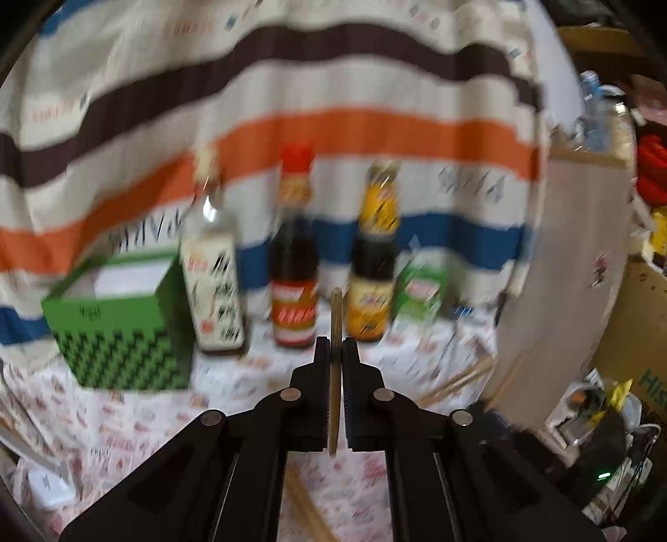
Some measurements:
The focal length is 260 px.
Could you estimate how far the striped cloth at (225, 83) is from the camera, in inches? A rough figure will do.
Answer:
9 inches
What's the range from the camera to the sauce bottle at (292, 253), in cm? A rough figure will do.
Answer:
29 centimeters
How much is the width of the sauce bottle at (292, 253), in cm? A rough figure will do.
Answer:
5 centimeters
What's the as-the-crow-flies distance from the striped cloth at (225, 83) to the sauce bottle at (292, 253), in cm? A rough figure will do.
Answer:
23 centimeters
